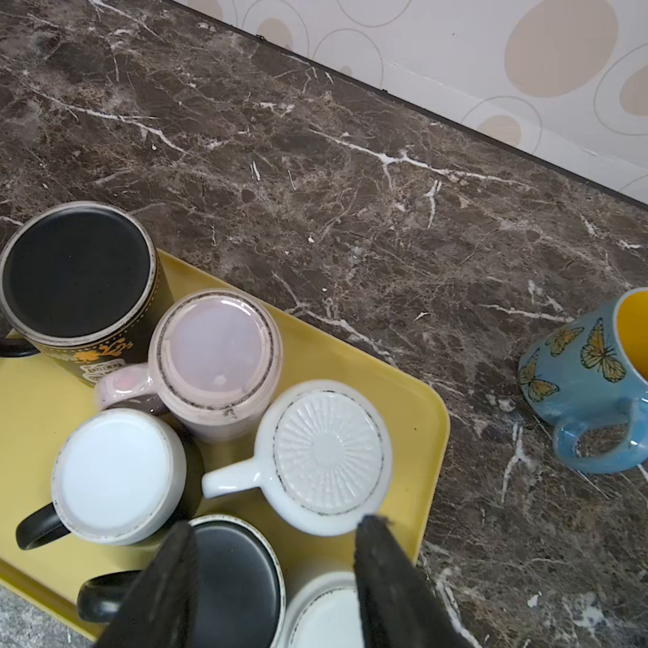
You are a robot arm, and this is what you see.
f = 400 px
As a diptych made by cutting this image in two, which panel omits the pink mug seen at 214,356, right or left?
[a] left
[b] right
[b]
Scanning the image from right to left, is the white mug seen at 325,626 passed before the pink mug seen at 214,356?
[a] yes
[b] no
[a]
